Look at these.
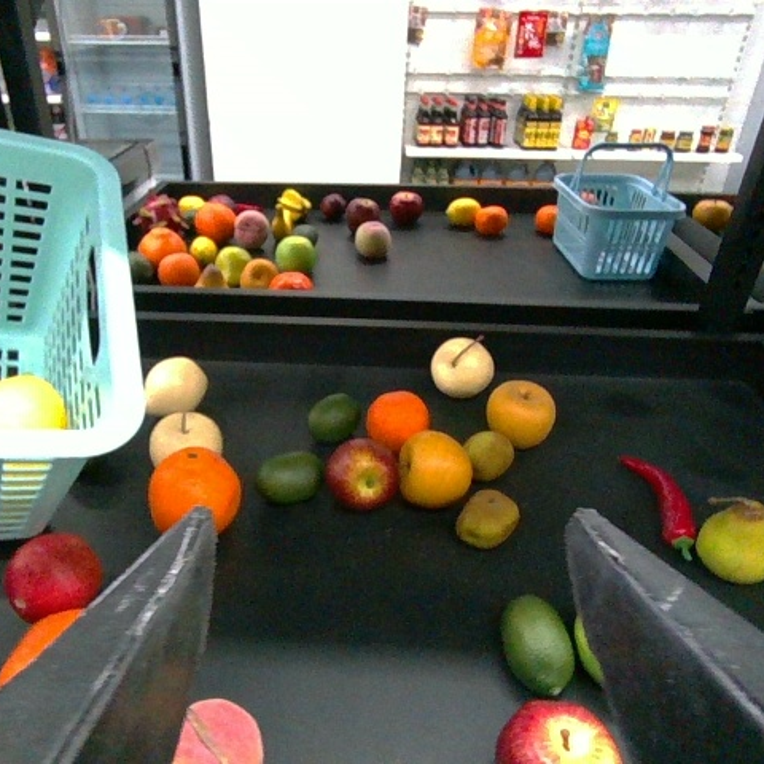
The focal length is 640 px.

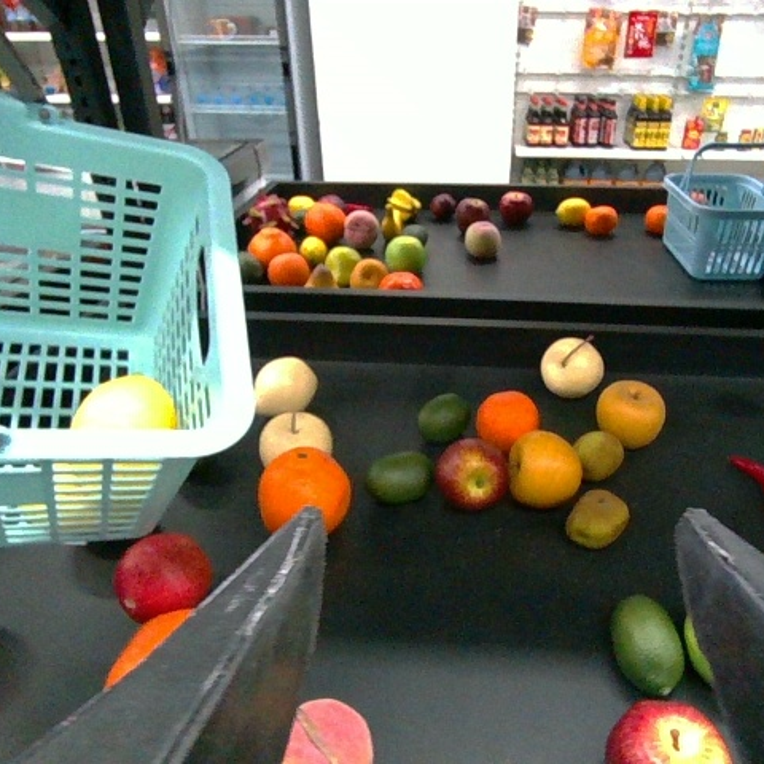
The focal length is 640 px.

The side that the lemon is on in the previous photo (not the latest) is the left.
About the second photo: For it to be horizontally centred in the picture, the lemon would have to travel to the right.
